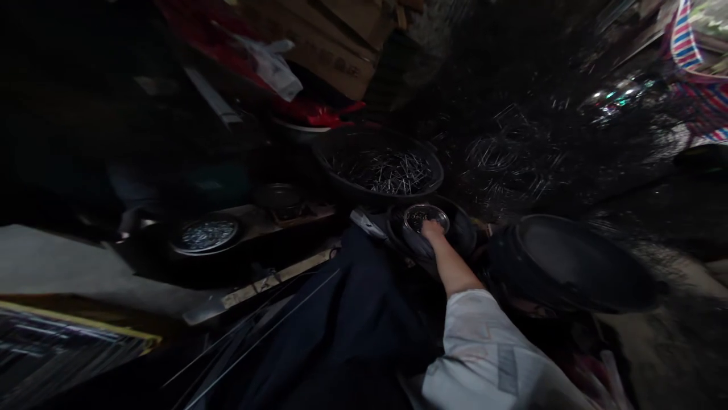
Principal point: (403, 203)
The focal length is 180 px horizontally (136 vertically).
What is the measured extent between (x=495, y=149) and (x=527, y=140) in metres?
0.30

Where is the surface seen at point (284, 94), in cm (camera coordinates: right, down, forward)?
(-33.0, -40.3, 49.4)

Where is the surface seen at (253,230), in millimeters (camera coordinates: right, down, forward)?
(-578, 133, 684)

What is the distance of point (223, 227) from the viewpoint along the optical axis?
640 millimetres

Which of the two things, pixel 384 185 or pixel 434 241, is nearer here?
pixel 434 241

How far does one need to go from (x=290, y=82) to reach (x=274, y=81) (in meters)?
0.04

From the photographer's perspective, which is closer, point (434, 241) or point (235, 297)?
point (434, 241)

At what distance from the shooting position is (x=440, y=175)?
0.69 m

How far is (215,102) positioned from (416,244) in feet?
2.22

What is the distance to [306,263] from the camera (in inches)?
29.80

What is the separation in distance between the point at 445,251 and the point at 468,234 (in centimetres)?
34.5

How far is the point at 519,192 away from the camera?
1043 mm

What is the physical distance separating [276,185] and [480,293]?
83.6 cm

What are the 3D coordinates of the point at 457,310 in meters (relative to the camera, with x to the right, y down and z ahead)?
(0.087, 0.227, 0.290)

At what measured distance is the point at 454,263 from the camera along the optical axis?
1.407 ft

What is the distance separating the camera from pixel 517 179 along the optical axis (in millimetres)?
1096

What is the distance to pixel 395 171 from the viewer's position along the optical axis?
26.51 inches

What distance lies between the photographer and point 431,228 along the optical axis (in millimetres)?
590

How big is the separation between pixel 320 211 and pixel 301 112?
1.687 feet

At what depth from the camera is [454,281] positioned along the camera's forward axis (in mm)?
391
